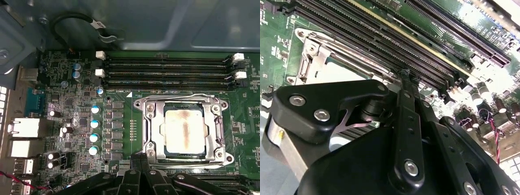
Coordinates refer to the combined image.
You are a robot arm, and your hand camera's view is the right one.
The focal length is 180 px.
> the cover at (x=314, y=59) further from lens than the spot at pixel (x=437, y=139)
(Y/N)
Y
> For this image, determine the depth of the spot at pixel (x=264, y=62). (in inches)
6.5in
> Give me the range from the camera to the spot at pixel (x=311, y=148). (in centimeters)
7.0cm
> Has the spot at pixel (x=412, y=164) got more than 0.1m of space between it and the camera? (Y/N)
N
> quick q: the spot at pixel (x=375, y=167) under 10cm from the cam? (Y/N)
Y
